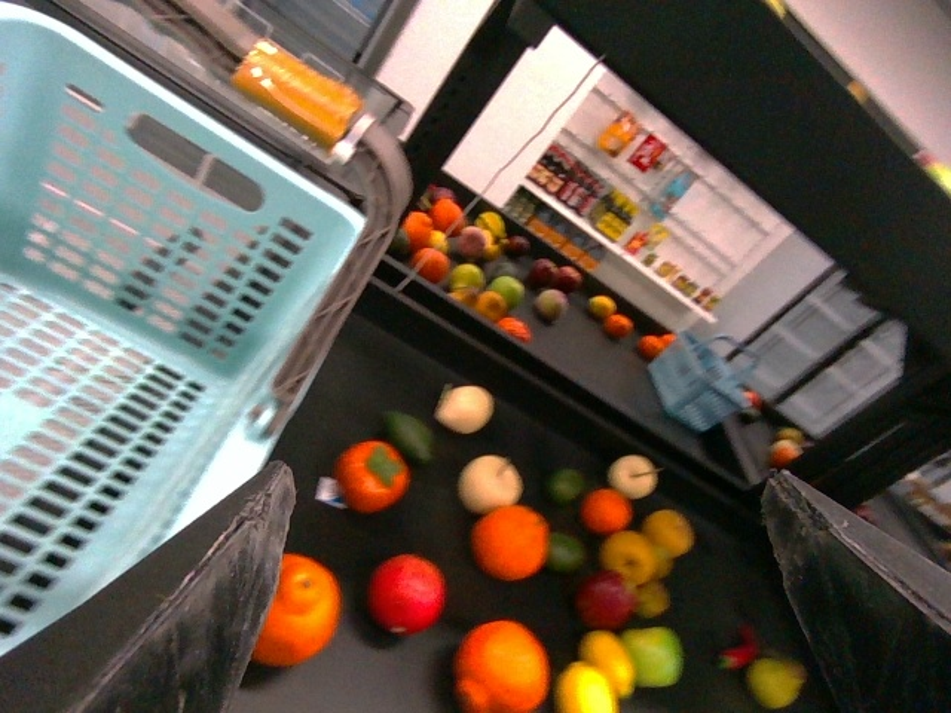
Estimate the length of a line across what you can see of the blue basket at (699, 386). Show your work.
Physical span ≈ 27.1 cm
Edges: (670, 347), (739, 409)
Apparent span = sqrt((739 - 670)^2 + (409 - 347)^2) = 93 px
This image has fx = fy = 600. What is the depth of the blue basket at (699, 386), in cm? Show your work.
Depth = focal length * physical span / apparent span = 600 * 27.1 / 93 = 174.8 cm
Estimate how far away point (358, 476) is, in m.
0.699
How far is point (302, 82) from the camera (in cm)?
24.2
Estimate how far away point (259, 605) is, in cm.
8.9
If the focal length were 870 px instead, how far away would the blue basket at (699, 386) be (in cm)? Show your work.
Depth = focal length * physical span / apparent span = 870 * 27.1 / 93 = 253.5 cm
